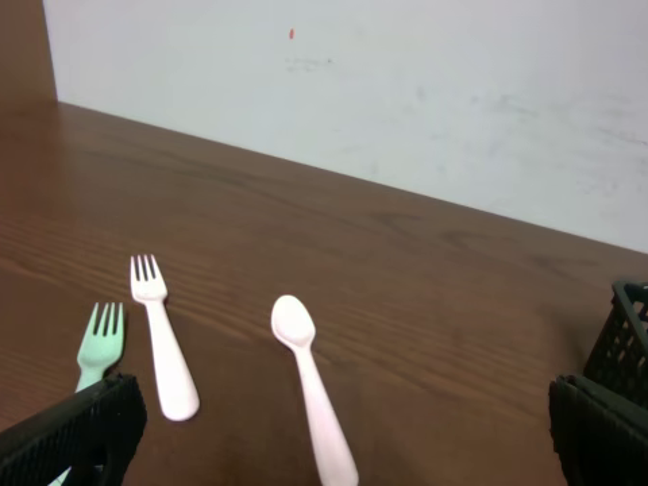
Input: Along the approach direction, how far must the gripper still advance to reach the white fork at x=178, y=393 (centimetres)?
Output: Still 13.4 cm.
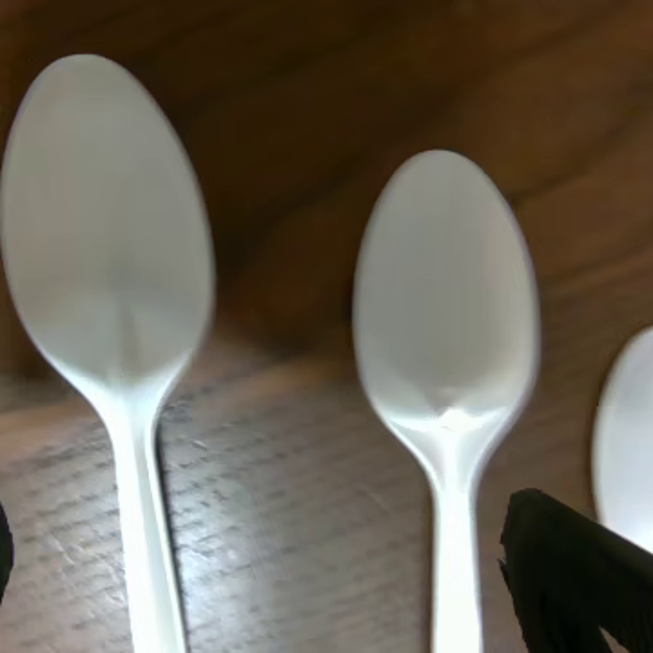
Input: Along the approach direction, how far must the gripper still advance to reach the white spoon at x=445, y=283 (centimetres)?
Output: Still 4.2 cm.
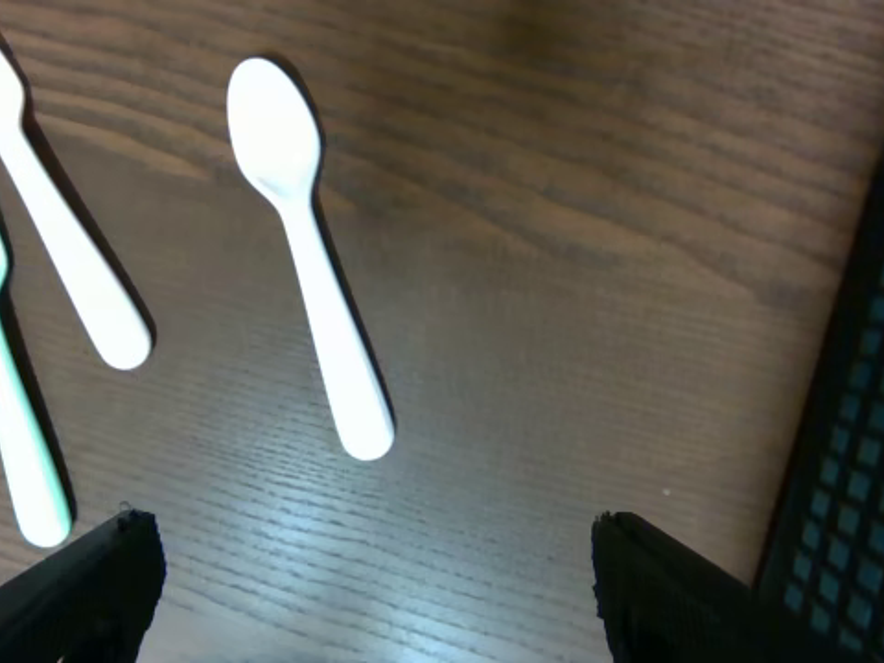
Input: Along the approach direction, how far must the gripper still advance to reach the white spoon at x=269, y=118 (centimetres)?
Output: Still 17.0 cm.
